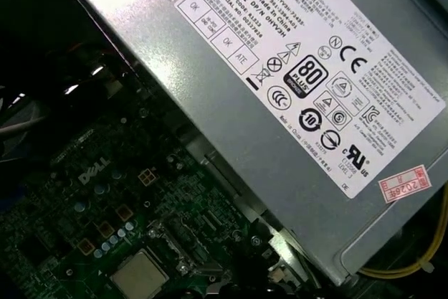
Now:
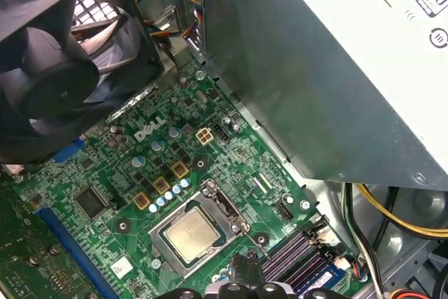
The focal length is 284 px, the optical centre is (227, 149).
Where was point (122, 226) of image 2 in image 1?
[68, 273]
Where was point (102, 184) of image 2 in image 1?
[47, 230]
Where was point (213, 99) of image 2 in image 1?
[157, 137]
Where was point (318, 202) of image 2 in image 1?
[272, 236]
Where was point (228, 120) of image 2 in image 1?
[171, 160]
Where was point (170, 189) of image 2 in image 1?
[115, 233]
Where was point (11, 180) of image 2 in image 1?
out of view
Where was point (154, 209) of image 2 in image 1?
[99, 255]
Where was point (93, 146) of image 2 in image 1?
[36, 191]
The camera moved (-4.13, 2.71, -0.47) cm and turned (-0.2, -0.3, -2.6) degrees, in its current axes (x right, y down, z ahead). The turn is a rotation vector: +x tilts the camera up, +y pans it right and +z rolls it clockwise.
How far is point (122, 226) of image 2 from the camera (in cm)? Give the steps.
Match in image 1: (68, 273)
Lens distortion: small
Without the rotation = (68, 273) rotated by (0.2, 0.3, 2.6) degrees = (65, 264)
Disparity in x = 65 - 122 = -57 px
Pixels from centre = 65 - 227 = -162 px
Depth = (focal length * move right - pixels from centre * move ahead) / disparity = (284 * (-4.13) - (-162) * (-0.47)) / (-57) = (-1172.92 - 76.14) / (-57) = -1249.06 / (-57) = 21.9 cm
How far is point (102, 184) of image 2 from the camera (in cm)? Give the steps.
Match in image 1: (47, 230)
Lens distortion: small
Without the rotation = (47, 230) rotated by (0.2, 0.3, 2.6) degrees = (46, 220)
Disparity in x = 46 - 102 = -56 px
Pixels from centre = 46 - 227 = -181 px
Depth = (focal length * move right - pixels from centre * move ahead) / disparity = (284 * (-4.13) - (-181) * (-0.47)) / (-56) = (-1172.92 - 85.07) / (-56) = -1257.99 / (-56) = 22.5 cm
